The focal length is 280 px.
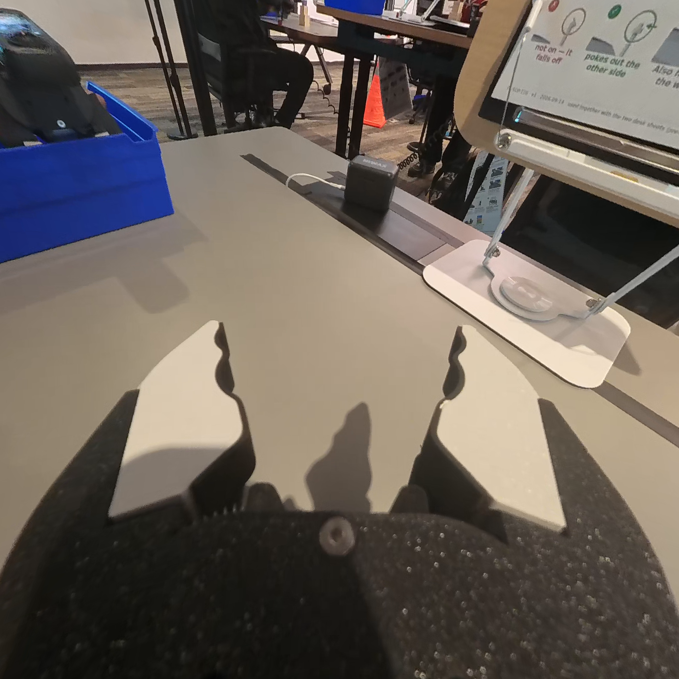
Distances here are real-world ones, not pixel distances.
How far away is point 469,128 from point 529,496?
1.120 ft

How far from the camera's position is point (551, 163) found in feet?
0.78

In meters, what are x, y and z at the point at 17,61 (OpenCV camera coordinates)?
(-0.243, -0.210, 0.215)

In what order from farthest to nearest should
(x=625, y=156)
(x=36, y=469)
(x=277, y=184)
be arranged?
(x=277, y=184) > (x=625, y=156) > (x=36, y=469)

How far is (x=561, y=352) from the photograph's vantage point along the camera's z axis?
0.31 m

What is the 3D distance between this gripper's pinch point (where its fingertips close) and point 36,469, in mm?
235

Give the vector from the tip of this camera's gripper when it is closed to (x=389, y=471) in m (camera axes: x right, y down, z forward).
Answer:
(0.038, 0.111, 0.076)

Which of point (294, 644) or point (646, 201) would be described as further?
point (646, 201)

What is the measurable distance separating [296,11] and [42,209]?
9.507 feet

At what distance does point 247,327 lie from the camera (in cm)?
29.1

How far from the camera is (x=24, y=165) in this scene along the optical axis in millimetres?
269

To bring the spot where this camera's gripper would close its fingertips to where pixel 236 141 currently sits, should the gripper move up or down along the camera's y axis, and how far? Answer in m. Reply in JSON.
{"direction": "up", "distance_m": 0.396}

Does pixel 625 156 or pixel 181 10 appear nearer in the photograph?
pixel 625 156

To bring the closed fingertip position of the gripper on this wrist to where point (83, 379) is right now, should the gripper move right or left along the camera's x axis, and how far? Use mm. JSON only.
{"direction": "left", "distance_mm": 214}

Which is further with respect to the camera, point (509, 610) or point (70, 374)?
point (70, 374)

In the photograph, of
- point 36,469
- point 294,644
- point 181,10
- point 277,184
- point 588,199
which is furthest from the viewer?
point 181,10

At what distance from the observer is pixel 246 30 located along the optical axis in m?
1.63

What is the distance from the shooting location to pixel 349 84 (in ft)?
6.86

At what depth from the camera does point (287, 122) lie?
7.121 feet

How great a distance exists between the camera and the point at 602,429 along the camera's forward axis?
0.26 meters

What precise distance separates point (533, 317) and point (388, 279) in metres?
0.18

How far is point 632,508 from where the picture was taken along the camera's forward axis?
0.22 m

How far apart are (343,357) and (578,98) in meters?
0.28

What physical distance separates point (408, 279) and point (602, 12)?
0.809 feet

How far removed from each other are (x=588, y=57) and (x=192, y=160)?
552 millimetres

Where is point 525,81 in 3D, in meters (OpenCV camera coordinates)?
(0.156, -0.217, 0.239)

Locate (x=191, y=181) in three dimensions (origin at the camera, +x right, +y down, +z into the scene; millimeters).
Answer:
(-242, -259, 465)
